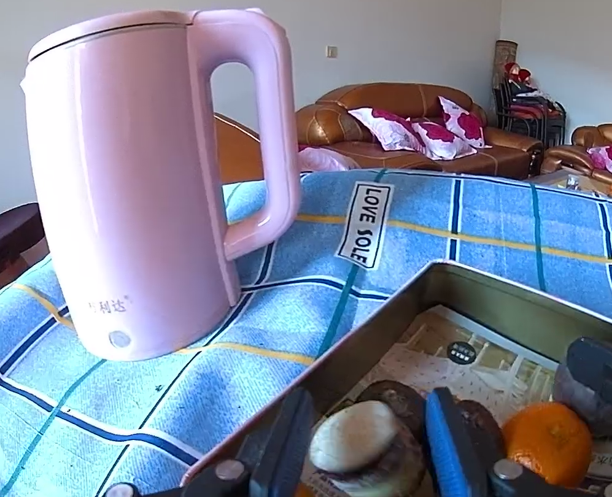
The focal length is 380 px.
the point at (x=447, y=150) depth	2244 mm.
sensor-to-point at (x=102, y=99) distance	174 mm.
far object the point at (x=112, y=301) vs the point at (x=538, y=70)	The point at (x=538, y=70).
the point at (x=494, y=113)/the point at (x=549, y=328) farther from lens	The point at (x=494, y=113).
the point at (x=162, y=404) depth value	181 mm.
